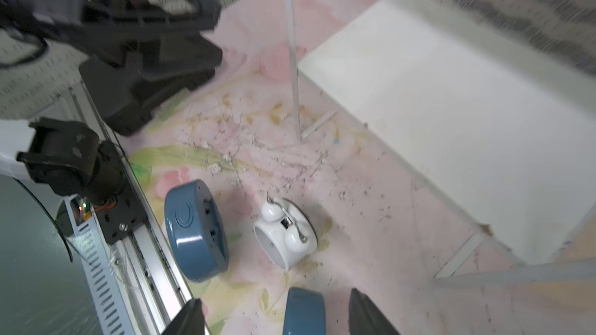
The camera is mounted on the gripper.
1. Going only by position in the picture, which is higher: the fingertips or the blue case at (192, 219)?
the blue case at (192, 219)
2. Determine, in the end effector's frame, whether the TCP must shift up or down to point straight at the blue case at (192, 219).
down
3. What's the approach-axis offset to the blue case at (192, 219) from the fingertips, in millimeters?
166
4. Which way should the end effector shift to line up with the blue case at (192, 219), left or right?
left
